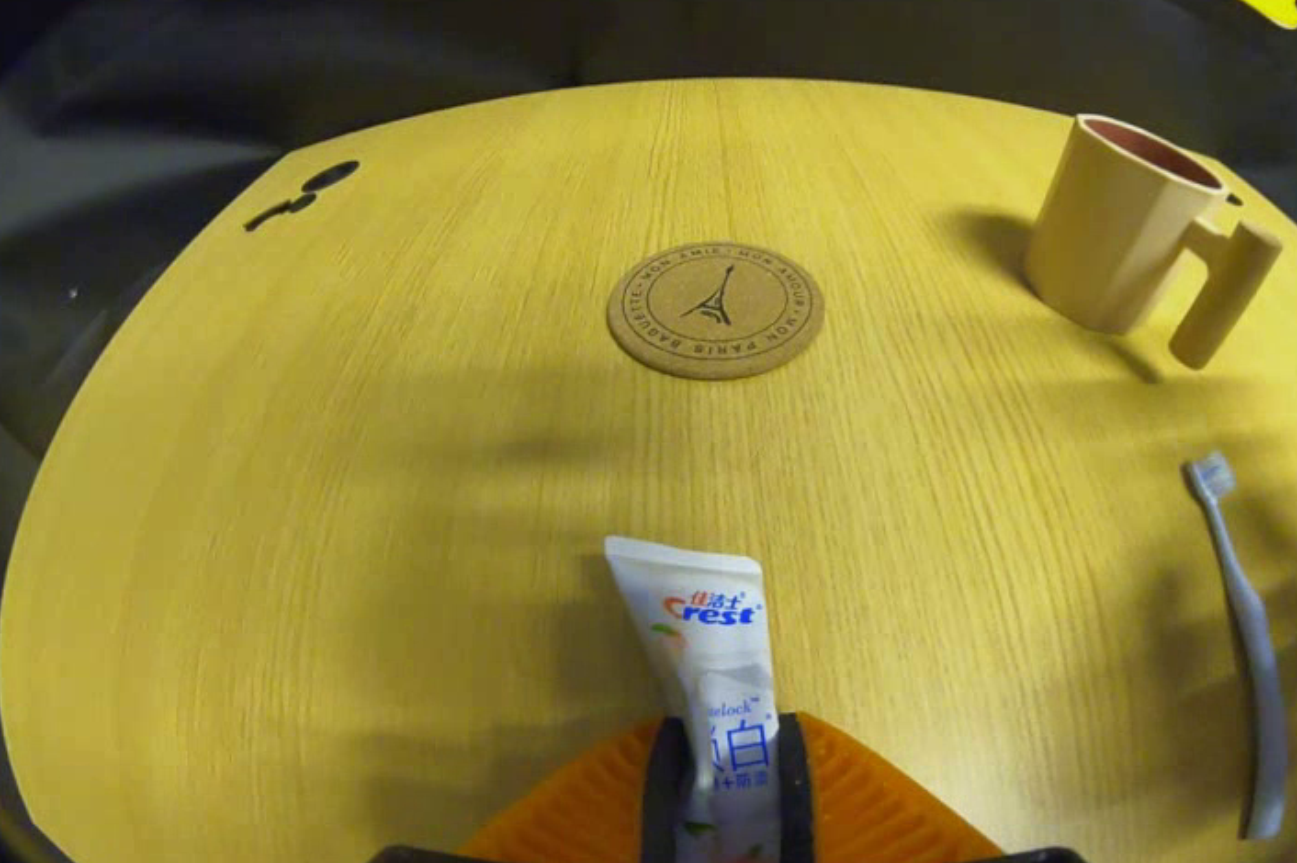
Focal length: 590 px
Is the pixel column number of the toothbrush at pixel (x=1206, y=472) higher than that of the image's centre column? yes
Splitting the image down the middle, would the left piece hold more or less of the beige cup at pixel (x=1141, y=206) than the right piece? less
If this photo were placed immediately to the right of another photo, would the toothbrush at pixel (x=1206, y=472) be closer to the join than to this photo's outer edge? no
